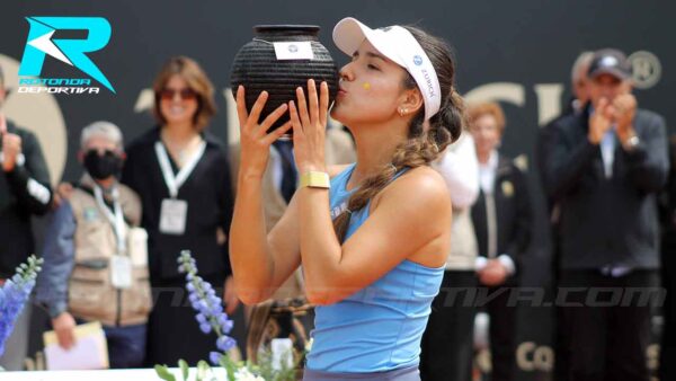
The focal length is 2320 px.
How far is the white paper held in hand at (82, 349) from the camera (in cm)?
1039.1
